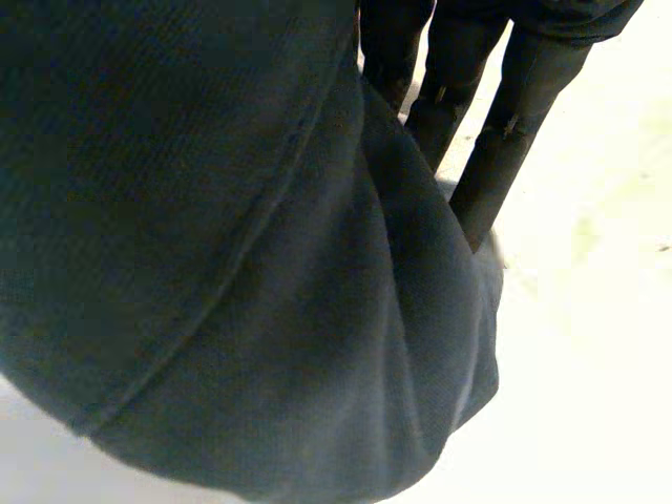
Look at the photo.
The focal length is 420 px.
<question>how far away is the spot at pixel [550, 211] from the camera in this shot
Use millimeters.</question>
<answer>I'd say 579 millimeters.</answer>
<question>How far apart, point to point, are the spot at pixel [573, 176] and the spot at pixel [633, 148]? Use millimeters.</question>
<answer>My estimate is 74 millimeters.</answer>
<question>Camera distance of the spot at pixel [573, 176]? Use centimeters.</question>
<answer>It's roughly 56.6 centimeters from the lens.</answer>
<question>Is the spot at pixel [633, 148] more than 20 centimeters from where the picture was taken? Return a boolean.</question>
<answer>true</answer>
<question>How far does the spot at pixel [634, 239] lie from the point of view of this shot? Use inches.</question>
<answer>About 20.2 inches.</answer>
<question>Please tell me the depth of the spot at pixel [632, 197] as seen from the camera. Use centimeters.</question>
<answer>Close to 52.0 centimeters.</answer>
